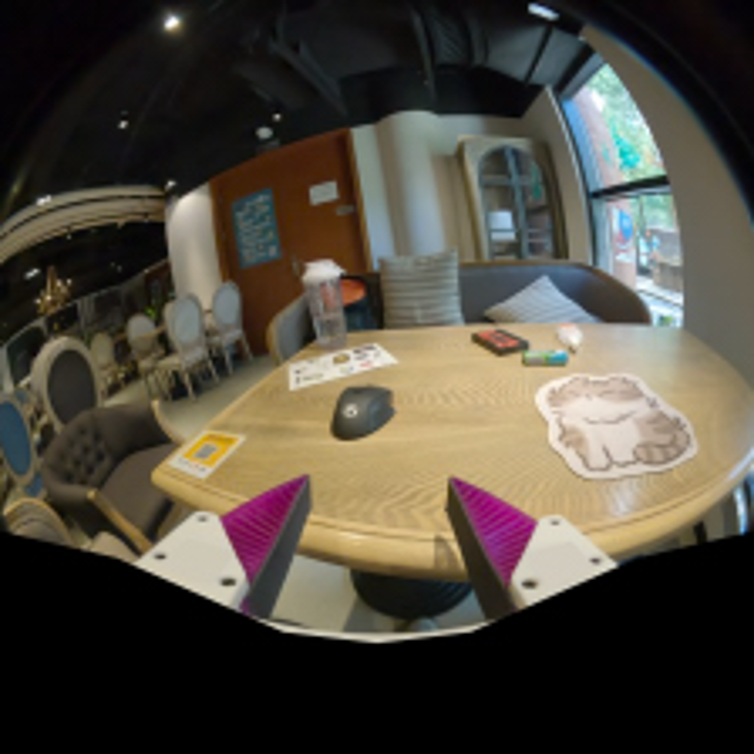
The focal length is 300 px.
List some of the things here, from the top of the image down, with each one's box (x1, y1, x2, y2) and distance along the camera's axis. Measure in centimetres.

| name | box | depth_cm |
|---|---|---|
| small white object | [310, 182, 340, 205] | 273.5 |
| striped pillow | [380, 249, 465, 330] | 150.7 |
| gray sofa | [266, 259, 650, 364] | 148.7 |
| clear plastic bottle | [303, 259, 347, 350] | 65.8 |
| striped pillow | [485, 276, 599, 323] | 128.5 |
| white chair | [209, 283, 252, 374] | 301.7 |
| white chair | [158, 293, 219, 401] | 245.5 |
| white chair | [125, 313, 165, 397] | 280.6 |
| small white object | [555, 323, 582, 353] | 53.0 |
| red black box | [471, 330, 528, 357] | 57.3 |
| white sticker sheet | [289, 343, 397, 390] | 63.5 |
| black computer mouse | [330, 387, 394, 441] | 37.5 |
| yellow QR code card | [168, 431, 246, 478] | 38.6 |
| small white object | [135, 512, 249, 609] | 6.9 |
| small white object | [508, 515, 616, 609] | 7.0 |

